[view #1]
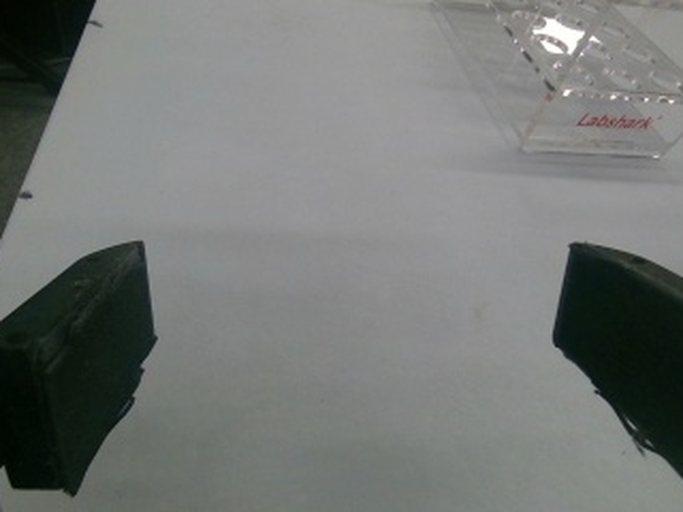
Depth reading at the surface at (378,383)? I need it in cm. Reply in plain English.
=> From the lens, the surface at (378,383) is about 13.7 cm away.
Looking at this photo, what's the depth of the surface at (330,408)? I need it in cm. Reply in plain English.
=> Seen from the camera, the surface at (330,408) lies at a depth of 12.9 cm.
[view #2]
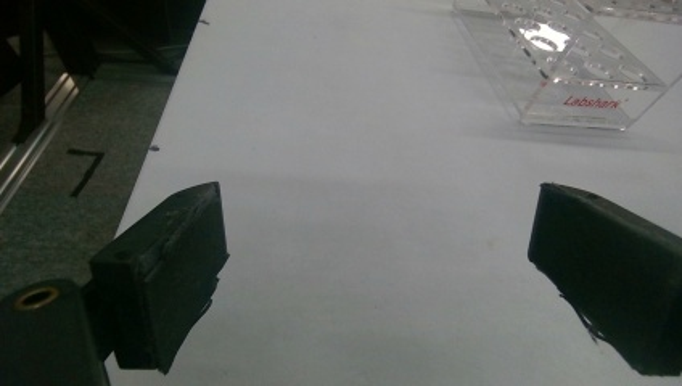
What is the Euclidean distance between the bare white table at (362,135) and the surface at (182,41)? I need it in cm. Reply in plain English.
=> The vector from the bare white table at (362,135) to the surface at (182,41) has a length of 138.2 cm.
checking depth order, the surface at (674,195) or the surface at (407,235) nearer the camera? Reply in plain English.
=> Of the surface at (674,195) and the surface at (407,235), nearest the camera position is the surface at (407,235).
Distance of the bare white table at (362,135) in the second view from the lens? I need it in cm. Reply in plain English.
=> In camera coordinates, the bare white table at (362,135) in the second view has a depth of 18.9 cm.
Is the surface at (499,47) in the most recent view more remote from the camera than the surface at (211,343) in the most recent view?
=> yes
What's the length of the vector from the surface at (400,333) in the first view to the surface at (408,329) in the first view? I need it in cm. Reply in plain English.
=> The surface at (400,333) in the first view and the surface at (408,329) in the first view sit about 0.3 cm from each other.
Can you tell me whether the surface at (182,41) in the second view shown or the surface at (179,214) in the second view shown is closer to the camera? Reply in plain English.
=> The surface at (182,41) in the second view shown and the surface at (179,214) in the second view shown differ in depth, and the closer of them is the surface at (179,214) in the second view shown.
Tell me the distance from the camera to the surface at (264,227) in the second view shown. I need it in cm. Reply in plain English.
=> Looking through the camera, the surface at (264,227) in the second view shown is about 14.5 cm away.
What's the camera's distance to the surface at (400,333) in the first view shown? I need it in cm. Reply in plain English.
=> In camera coordinates, the surface at (400,333) in the first view shown has a depth of 14.9 cm.
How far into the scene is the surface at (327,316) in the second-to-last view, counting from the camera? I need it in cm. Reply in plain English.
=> The camera is separated from the surface at (327,316) in the second-to-last view by 14.7 cm.
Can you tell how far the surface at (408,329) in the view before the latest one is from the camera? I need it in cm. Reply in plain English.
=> The camera is separated from the surface at (408,329) in the view before the latest one by 15.0 cm.
